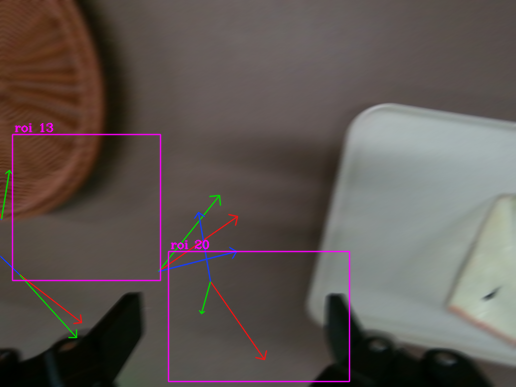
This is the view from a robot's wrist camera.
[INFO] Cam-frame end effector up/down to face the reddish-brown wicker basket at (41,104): up
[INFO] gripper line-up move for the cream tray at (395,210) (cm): right 15.7, up 1.1
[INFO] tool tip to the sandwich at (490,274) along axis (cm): 16.2
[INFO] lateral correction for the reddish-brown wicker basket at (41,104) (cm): left 22.5
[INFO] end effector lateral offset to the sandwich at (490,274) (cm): right 26.1
